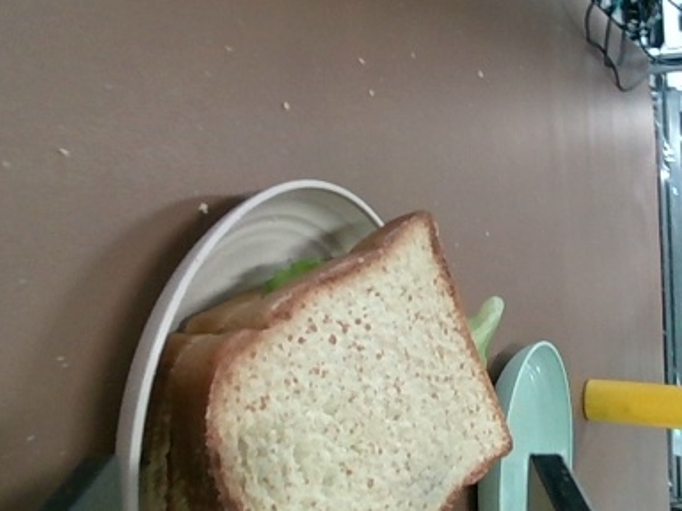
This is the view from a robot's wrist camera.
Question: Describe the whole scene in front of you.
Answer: A sandwich made with sliced bread and some green leaves rests on a pale round dish on a brown tabletop scattered with crumbs. Beside it are a smaller light green dish and a yellow cylindrical object. Some dark cables and metallic-looking equipment are visible at the edge of the view.

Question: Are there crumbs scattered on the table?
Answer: Yes, several small crumbs.

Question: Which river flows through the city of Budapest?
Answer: The Danube flows through Budapest.

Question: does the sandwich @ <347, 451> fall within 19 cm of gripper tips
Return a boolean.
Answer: true

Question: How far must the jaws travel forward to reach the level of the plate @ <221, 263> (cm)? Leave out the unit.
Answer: 9.6

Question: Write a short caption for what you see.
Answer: A sandwich with lettuce sits on a pale plate on a brown table.

